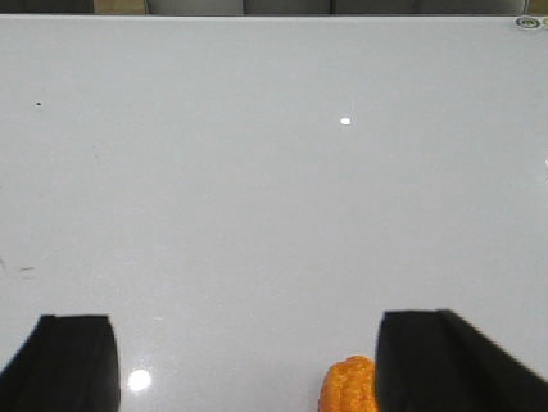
Q1. How far away does the surface at x=87, y=103 sit from the point where this was shot (m)?
A1. around 0.628 m

Q2. Give me the depth of the surface at x=261, y=180. [m]
A2. around 0.546 m

Q3. The surface at x=309, y=318 — depth (m)?
A3. around 0.444 m

Q4. Distance of the surface at x=261, y=180 relative to the surface at x=196, y=348 (m)?
A4. around 0.173 m

Q5. Camera distance of the surface at x=166, y=277 (m)?
A5. around 0.469 m

